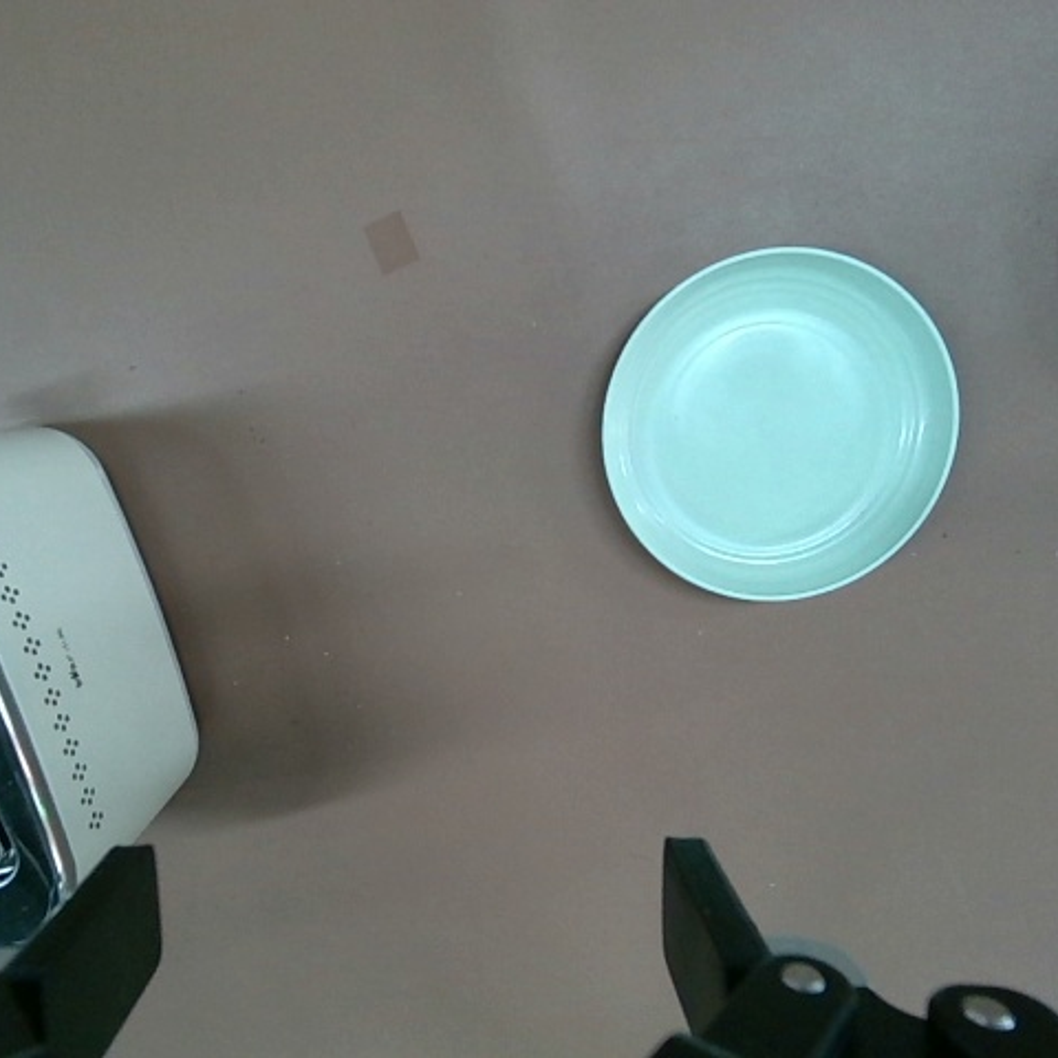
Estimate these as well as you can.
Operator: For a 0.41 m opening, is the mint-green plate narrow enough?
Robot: Yes
